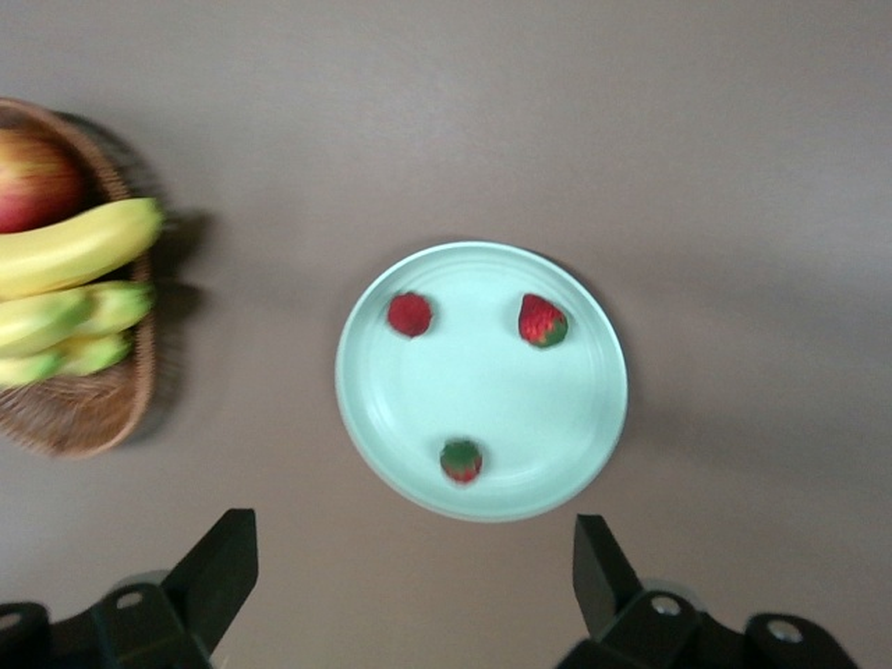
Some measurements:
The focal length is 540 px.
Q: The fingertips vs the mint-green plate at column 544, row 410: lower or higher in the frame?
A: Lower.
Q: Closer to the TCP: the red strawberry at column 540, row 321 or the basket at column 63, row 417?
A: red strawberry
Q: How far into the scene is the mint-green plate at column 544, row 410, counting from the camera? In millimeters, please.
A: 383
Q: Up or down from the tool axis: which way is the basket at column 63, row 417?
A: down
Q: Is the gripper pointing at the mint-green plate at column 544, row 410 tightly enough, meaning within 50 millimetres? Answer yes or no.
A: No.
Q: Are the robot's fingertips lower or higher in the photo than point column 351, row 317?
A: Lower.
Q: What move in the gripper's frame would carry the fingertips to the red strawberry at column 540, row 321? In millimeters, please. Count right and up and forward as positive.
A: [67, 59, 184]
